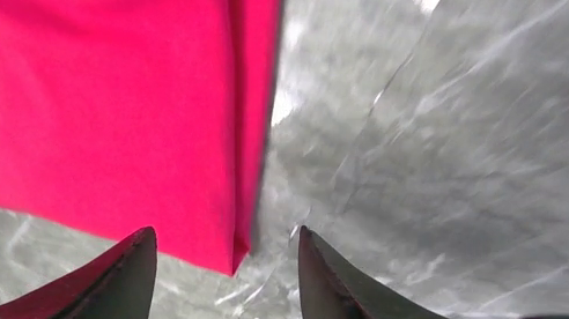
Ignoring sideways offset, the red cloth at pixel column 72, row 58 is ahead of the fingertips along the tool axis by 0.082 m.
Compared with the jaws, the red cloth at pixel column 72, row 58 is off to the left.
